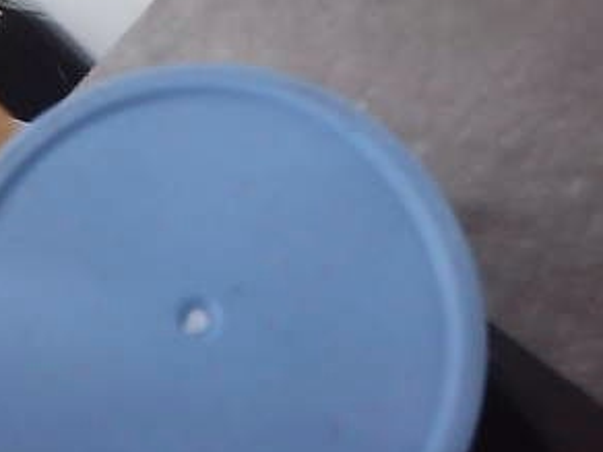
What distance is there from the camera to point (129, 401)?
8.6 centimetres

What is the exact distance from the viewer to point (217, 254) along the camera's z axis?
0.298ft

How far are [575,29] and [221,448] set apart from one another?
0.52 metres

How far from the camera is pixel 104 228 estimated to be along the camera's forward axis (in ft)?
0.30

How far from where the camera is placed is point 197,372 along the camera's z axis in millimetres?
87

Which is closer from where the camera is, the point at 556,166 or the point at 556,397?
the point at 556,397

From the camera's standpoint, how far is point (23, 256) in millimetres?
90

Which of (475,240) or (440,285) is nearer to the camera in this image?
(440,285)

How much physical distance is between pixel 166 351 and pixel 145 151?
0.81 inches

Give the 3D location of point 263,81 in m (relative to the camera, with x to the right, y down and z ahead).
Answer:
(-0.004, -0.015, 0.097)

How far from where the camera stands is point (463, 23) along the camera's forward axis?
0.63 meters

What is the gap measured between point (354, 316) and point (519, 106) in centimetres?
47.8

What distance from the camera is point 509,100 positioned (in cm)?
55.4

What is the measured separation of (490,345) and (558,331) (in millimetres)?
353

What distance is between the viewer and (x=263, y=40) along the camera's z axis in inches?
30.60

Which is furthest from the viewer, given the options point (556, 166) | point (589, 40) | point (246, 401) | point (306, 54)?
point (306, 54)

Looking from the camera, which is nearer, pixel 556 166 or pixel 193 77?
pixel 193 77

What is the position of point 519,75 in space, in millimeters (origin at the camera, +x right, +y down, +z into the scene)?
(128, -90, 562)

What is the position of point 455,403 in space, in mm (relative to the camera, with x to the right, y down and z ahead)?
(13, 16, 87)

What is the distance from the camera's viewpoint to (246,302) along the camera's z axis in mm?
90

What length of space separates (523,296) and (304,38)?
34.1cm

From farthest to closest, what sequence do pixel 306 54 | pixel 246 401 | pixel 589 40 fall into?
1. pixel 306 54
2. pixel 589 40
3. pixel 246 401
